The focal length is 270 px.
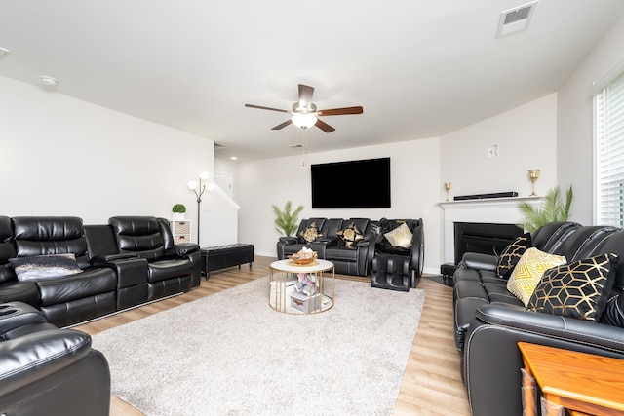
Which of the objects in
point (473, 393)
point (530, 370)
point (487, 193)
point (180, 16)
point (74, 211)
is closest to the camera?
point (530, 370)

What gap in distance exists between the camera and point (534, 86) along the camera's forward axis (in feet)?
10.3

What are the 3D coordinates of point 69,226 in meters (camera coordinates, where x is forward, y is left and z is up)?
(3.16, 2.84, -0.22)

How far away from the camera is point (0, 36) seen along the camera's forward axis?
2275 mm

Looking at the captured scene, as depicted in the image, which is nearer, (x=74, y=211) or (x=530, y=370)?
(x=530, y=370)

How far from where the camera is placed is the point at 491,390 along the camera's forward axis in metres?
1.25

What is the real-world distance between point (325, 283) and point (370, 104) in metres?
2.67

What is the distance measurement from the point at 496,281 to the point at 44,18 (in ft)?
14.1

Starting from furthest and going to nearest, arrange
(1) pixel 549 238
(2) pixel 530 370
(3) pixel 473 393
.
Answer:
(1) pixel 549 238, (3) pixel 473 393, (2) pixel 530 370

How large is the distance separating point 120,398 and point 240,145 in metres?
4.84

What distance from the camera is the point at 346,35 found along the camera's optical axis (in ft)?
7.27

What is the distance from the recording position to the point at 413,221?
4855 millimetres

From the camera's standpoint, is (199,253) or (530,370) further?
(199,253)

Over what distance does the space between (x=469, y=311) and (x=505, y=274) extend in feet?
4.12

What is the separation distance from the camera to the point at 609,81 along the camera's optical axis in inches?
89.4

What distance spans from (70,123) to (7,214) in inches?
51.5

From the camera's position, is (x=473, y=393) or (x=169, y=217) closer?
(x=473, y=393)

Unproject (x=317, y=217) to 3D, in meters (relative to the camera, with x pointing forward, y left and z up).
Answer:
(6.25, -0.12, -0.23)

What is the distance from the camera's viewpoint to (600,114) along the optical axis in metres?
2.52

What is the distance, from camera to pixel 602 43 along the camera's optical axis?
2352mm

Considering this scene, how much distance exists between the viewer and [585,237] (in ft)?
6.10

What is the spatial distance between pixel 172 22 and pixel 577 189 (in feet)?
13.9

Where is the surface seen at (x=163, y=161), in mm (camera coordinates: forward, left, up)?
(4609, 2543, 800)
